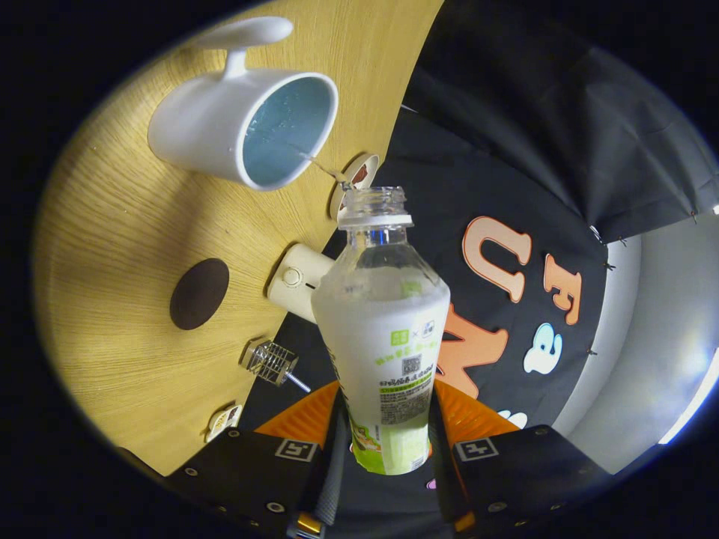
How far from the camera would you say the spot at (428, 339) is? [m] Number only.

0.089

What depth does the camera see the cup @ (244, 123) at? [m] Number only.

0.074

How far does the spot at (577, 249) sit from the bottle @ (383, 329)? [m] Number only.

1.358

What's the distance to the white round-bodied gadget @ (299, 281) from the camera position? [m] Number only.

0.426

How far does the spot at (577, 249) lie from the point of view of this shot? [m] Number only.

0.883

What's the camera depth reading for the bottle @ (383, 329)? [m] Number only.

0.082

